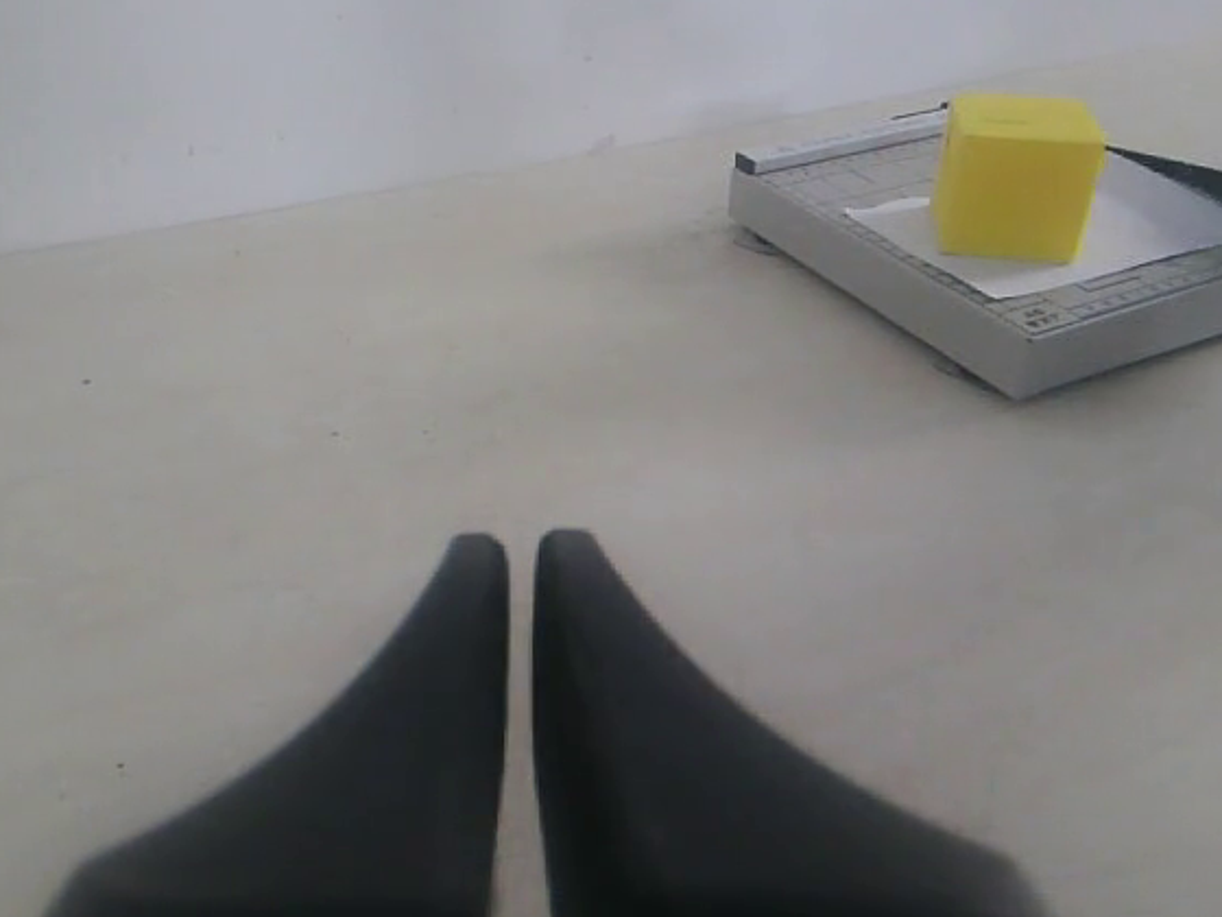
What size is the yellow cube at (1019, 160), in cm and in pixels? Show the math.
Real span ≈ 8.0 cm
Edges: (1012, 256), (1024, 97)
Apparent span = sqrt((1024 - 1012)^2 + (256 - 97)^2) = 159 px
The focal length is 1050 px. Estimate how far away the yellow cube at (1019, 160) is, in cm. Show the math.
Distance = focal length * real span / apparent span = 1050 * 8.0 / 159 = 52.8 cm
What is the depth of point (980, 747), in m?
0.319
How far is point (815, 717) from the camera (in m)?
0.329
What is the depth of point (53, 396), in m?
0.492
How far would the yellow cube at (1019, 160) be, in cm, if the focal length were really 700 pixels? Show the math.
Distance = focal length * real span / apparent span = 700 * 8.0 / 159 = 35.2 cm
